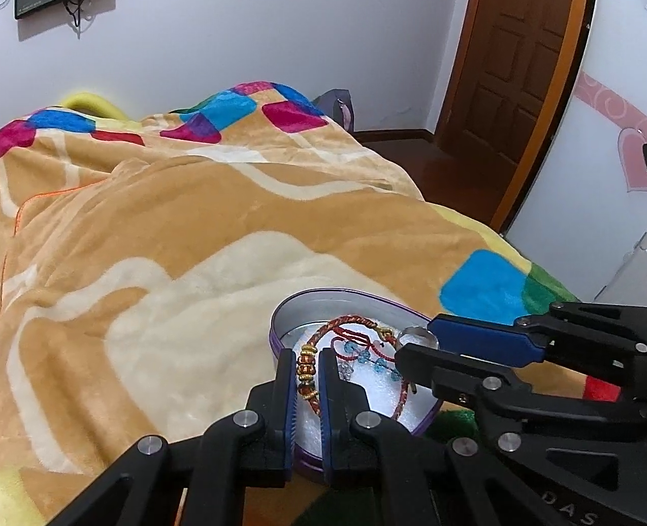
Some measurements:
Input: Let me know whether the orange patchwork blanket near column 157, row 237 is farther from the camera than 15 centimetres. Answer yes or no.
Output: yes
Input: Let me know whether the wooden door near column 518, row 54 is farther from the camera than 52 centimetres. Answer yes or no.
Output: yes
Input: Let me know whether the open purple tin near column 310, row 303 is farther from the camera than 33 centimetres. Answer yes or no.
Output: no
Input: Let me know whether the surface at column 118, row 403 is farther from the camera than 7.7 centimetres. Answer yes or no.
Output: yes
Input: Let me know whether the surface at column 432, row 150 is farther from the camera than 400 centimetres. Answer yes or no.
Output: no
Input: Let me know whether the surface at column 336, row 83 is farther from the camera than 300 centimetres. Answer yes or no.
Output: no
